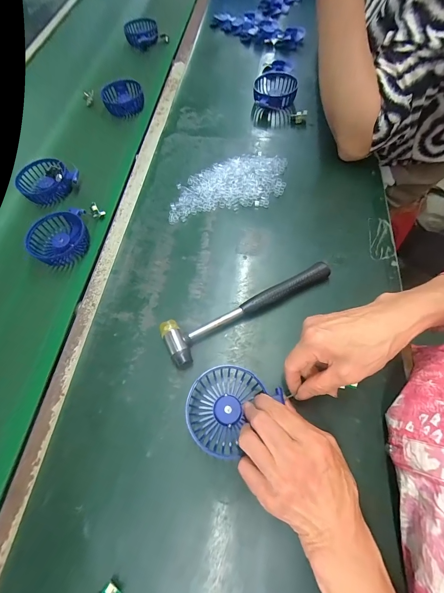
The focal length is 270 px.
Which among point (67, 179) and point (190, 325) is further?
point (67, 179)

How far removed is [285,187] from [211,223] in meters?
0.144

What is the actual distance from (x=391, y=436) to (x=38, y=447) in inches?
14.87

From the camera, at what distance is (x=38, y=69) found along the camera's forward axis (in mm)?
1262

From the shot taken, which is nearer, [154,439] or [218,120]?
[154,439]

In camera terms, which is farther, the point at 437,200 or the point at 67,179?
the point at 437,200

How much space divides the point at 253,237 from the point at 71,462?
0.367 meters

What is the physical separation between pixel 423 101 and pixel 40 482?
2.281 ft

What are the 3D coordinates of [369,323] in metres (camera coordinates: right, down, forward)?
(0.134, 0.024, 0.244)

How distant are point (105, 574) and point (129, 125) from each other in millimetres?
729

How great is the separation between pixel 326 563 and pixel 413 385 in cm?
17.3

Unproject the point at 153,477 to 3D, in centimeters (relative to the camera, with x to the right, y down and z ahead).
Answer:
(-7.3, 19.4, 28.8)

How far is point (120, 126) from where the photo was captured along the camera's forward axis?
1.958ft

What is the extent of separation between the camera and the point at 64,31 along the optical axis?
1108 millimetres

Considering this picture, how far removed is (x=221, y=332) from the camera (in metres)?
0.354

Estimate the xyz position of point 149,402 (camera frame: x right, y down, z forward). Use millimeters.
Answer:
(-85, 125, 316)

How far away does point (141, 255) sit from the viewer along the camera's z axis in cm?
41.0

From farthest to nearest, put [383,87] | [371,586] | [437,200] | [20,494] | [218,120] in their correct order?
[437,200]
[218,120]
[383,87]
[20,494]
[371,586]

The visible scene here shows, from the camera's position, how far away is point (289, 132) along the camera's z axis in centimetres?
52.7

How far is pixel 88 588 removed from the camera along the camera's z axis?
250 mm

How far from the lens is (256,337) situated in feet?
1.136

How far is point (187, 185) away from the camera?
46.6cm

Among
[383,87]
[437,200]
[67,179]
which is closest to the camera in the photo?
[383,87]
